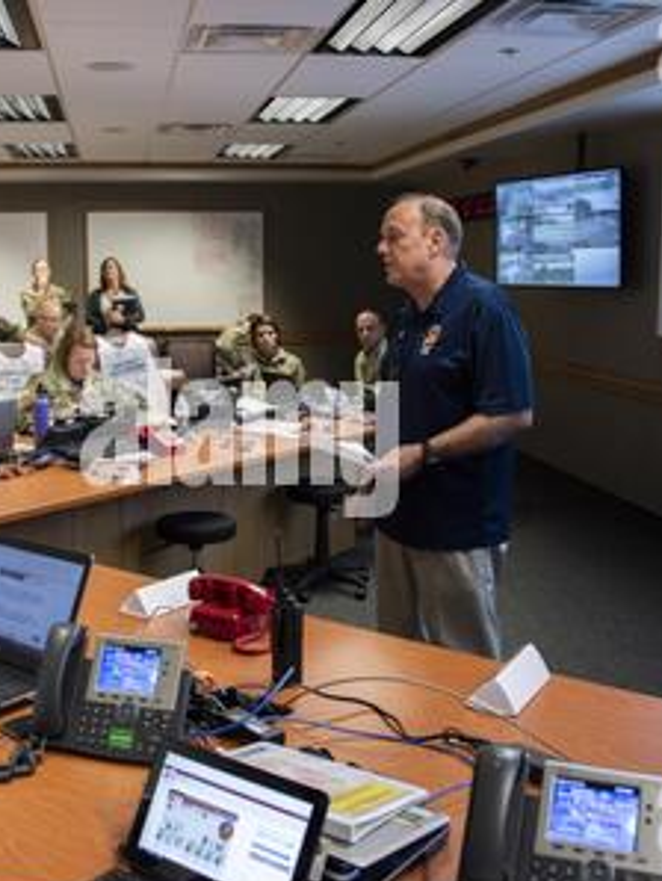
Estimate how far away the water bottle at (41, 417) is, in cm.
475.8
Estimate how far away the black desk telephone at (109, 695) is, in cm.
184.8
